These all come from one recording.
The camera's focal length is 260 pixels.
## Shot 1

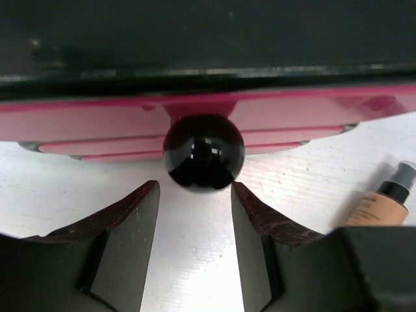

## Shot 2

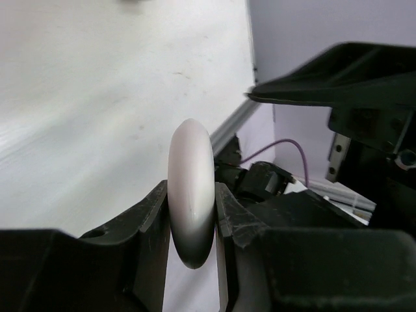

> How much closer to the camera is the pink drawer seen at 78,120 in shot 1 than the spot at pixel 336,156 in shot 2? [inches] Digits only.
4
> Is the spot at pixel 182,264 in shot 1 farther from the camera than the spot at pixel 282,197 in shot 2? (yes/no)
yes
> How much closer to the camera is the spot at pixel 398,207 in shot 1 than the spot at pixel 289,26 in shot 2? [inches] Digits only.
12
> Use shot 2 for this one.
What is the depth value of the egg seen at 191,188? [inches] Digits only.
4
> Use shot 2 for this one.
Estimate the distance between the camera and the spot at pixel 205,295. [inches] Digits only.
25
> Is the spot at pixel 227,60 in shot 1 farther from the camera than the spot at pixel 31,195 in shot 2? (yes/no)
no
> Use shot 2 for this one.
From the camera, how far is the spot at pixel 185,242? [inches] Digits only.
4
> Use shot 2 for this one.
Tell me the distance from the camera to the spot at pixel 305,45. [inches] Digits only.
21
